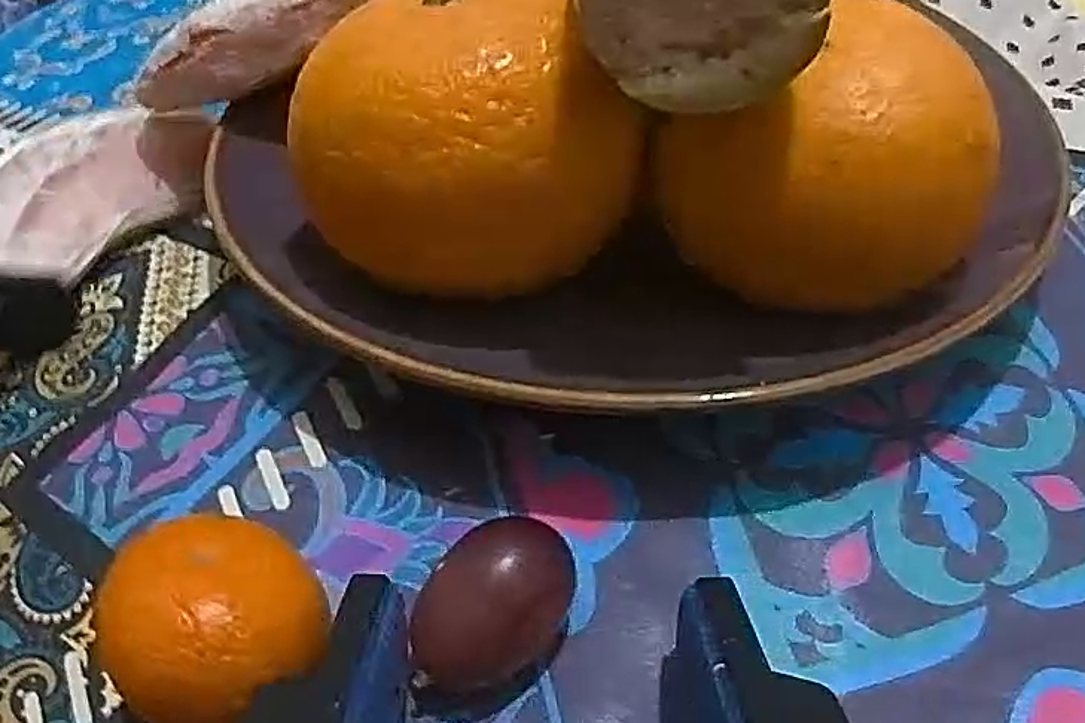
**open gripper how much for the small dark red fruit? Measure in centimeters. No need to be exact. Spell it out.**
two centimetres

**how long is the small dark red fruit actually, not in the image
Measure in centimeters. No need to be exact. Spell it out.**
three centimetres

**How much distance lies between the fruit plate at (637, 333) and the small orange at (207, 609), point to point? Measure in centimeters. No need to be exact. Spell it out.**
nine centimetres

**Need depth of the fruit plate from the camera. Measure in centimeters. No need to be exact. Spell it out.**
sixteen centimetres

